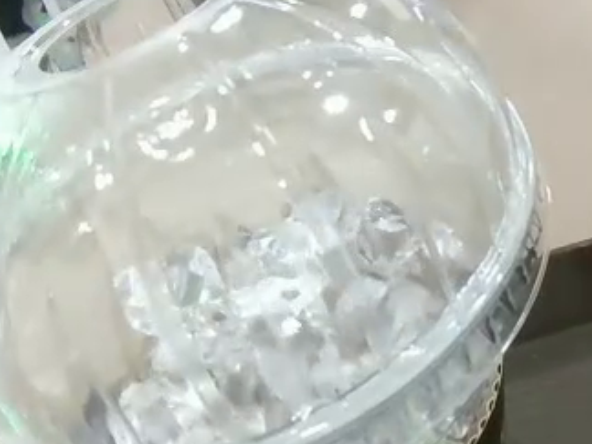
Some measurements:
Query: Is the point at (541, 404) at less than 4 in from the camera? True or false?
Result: False
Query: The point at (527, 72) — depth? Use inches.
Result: About 14.7 in
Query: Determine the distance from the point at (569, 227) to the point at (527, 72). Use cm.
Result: About 13.8 cm
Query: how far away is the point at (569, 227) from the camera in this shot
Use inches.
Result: About 10.8 in
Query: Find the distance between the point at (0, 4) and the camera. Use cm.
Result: About 267.8 cm
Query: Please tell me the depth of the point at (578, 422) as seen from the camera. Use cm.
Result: About 20.4 cm
